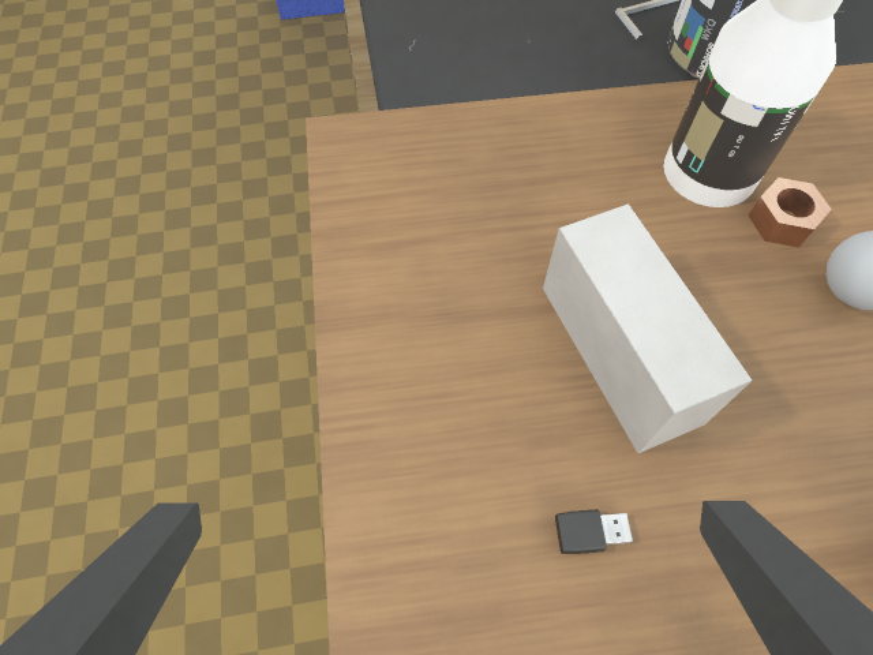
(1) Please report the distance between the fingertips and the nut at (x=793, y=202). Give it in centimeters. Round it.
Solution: 34cm
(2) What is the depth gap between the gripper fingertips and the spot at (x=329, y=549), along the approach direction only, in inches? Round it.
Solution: 6in
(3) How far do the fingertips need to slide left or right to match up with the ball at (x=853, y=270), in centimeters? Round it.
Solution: 20cm right
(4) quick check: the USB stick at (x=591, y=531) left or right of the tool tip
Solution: Right
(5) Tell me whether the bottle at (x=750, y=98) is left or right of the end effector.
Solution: Right
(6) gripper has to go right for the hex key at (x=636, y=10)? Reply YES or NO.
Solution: YES
